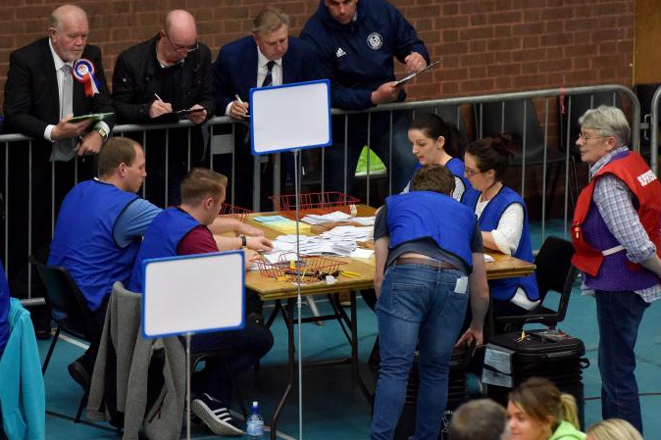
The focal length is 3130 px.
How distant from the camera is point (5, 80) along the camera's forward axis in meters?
23.6

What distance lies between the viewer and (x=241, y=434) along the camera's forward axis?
1708cm

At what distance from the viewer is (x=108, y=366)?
662 inches

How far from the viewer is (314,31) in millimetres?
21508

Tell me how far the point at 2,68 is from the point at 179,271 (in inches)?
392

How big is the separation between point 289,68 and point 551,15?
6.20 metres

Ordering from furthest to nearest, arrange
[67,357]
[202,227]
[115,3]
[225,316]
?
[115,3] > [67,357] > [202,227] > [225,316]

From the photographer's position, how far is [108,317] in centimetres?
1662

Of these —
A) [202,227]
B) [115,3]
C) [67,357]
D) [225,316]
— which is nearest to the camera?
[225,316]

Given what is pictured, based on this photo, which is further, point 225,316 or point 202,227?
point 202,227

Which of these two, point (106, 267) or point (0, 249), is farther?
point (0, 249)

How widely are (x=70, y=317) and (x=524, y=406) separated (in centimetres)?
563

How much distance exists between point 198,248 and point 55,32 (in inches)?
153

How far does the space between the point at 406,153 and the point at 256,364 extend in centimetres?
296

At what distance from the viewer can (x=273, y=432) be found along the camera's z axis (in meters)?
16.8

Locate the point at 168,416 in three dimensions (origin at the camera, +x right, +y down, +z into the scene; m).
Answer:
(-0.85, 1.04, 16.50)

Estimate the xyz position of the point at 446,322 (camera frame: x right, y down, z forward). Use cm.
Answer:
(57, 51, 1547)

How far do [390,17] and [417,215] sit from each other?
650cm

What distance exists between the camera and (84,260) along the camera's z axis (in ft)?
56.9

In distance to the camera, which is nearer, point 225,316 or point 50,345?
point 225,316

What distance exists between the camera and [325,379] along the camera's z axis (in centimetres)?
1924

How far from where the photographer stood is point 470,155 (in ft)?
58.3

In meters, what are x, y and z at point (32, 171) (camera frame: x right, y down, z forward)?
(-1.93, -0.32, 20.33)
